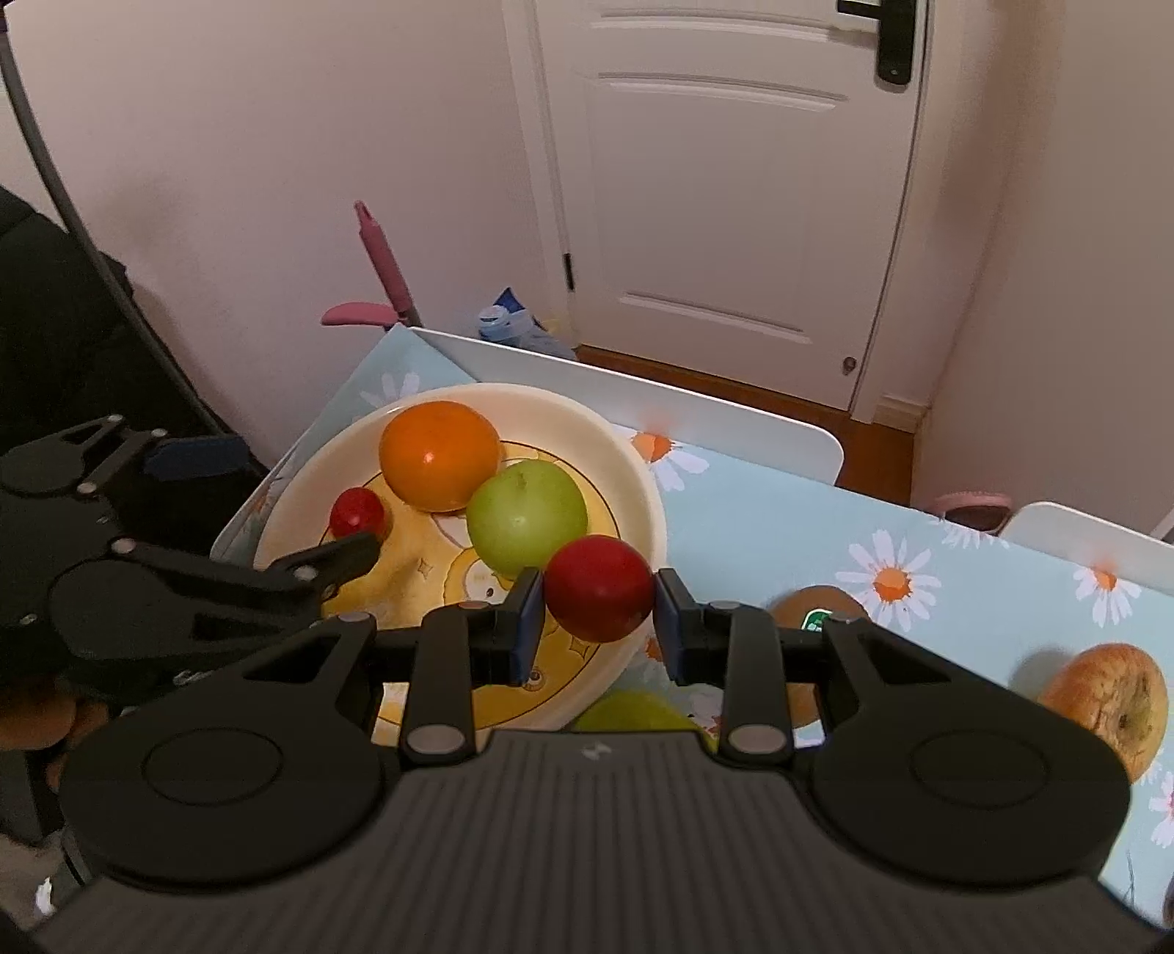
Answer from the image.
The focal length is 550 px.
Question: If the photo were rotated 180 degrees, would the small red fruit seen at column 358, row 512 be to the right or left of the larger red fruit seen at column 599, row 588?
Options: right | left
Answer: right

Question: With the gripper at the image centre, which of its sides is more likely to bump the small red fruit seen at column 358, row 512, left or right?
Options: left | right
Answer: left

Question: In a depth visualization where nearer surfaces are drawn brighter, which would appear darker, the larger red fruit seen at column 599, row 588 or the green apple?
Options: the green apple | the larger red fruit
Answer: the green apple

